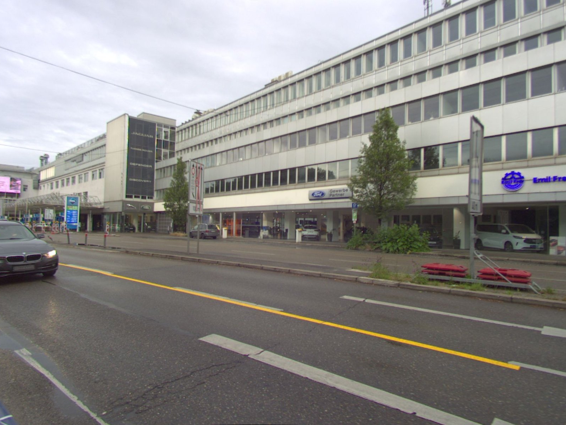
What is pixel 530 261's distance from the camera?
18239 millimetres

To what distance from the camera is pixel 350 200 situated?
30.3 meters

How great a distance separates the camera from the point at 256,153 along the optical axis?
4294cm

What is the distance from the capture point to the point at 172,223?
181ft

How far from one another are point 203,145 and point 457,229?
4033 centimetres

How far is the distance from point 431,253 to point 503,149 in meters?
12.1

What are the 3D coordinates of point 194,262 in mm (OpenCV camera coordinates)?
(-3167, 1736, 12344)

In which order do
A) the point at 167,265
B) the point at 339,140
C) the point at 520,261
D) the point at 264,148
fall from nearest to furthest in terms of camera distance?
the point at 167,265 < the point at 520,261 < the point at 339,140 < the point at 264,148

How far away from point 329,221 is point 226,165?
51.3 ft

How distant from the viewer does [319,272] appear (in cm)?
950

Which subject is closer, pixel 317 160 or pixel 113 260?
pixel 113 260

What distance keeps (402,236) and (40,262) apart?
20.0m

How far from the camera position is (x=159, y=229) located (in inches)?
2318

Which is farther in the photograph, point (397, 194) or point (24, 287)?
point (397, 194)

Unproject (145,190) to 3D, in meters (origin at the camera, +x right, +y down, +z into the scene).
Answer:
(-23.37, -3.66, 58.31)

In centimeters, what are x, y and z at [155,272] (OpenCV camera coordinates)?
(-372, 169, 1005)

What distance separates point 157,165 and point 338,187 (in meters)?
38.7

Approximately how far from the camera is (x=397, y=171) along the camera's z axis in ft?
79.2

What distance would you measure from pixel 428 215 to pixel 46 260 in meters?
32.8

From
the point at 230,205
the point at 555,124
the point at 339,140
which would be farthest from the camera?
the point at 230,205

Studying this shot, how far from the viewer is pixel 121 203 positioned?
5530cm

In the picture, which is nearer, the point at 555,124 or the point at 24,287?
the point at 24,287

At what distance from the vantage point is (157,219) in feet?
194
